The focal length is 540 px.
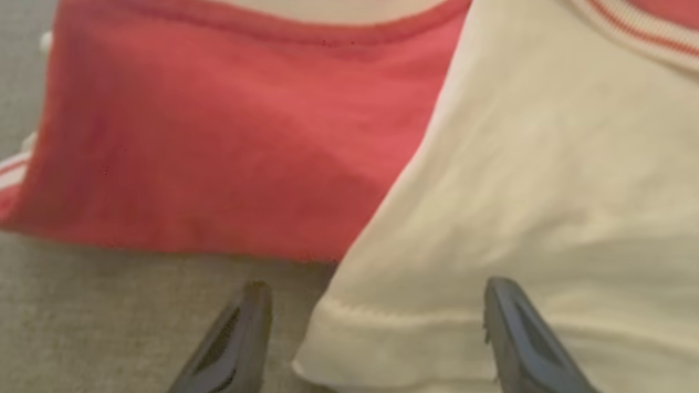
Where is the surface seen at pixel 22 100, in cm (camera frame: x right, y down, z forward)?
(-9.3, -2.8, 15.6)

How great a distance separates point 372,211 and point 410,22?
56 mm

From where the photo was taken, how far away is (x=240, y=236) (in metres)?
0.111

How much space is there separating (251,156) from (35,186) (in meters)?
0.040

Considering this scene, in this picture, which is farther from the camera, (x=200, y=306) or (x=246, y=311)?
(x=200, y=306)

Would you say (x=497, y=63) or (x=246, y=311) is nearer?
(x=246, y=311)

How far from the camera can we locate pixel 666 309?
4.08 inches

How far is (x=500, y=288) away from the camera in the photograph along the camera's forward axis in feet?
0.305

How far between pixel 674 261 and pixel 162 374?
0.343 feet

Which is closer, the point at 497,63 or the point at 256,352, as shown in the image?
the point at 256,352

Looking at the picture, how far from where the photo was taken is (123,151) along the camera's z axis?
10.5 centimetres

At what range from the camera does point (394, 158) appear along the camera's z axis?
10.6cm

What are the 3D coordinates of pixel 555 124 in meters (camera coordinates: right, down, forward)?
(0.043, -0.015, 0.112)

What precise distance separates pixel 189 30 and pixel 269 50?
0.67 inches

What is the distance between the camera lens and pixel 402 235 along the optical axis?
0.099m

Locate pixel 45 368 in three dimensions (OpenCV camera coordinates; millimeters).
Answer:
(-62, 35, 110)

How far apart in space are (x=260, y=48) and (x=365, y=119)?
28 millimetres

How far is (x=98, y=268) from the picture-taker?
0.123 m

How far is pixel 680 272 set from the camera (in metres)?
0.103

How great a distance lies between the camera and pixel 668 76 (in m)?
0.121

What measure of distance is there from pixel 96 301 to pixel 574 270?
3.95 inches
